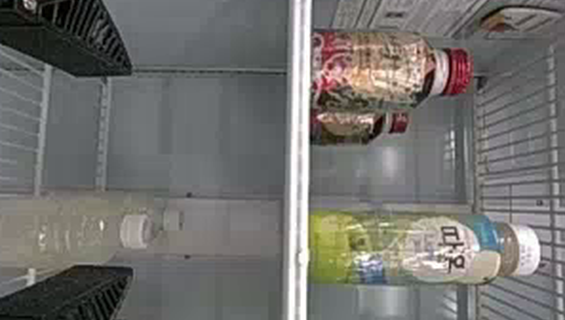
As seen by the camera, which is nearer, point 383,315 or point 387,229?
point 387,229

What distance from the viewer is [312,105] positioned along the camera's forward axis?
328mm

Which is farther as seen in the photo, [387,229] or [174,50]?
[174,50]

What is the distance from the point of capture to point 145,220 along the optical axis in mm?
360

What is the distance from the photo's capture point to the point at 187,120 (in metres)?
0.635

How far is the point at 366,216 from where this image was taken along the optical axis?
0.318 metres

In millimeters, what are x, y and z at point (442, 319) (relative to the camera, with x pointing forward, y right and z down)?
(627, 243, 243)

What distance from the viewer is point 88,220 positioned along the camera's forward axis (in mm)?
341

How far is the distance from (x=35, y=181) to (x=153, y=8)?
22.5 cm

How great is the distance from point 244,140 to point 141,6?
26.6 cm

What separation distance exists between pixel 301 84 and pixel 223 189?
0.383 meters

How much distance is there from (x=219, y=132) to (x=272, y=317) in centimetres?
29.1

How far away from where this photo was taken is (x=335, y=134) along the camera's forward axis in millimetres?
471

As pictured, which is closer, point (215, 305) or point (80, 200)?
point (80, 200)

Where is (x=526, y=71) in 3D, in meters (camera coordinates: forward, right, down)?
(0.504, 0.294, -0.107)

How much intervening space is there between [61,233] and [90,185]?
0.949 feet

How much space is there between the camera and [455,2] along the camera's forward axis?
1.324 ft

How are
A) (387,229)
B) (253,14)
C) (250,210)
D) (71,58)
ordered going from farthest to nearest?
1. (250,210)
2. (253,14)
3. (387,229)
4. (71,58)

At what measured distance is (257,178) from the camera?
2.084 ft

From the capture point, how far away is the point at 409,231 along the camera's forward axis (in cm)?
30.7

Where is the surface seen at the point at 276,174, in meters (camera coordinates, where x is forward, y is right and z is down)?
(0.635, -0.009, 0.022)

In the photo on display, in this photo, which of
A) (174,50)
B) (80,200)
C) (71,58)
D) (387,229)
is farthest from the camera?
(174,50)

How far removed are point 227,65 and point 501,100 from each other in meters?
0.379
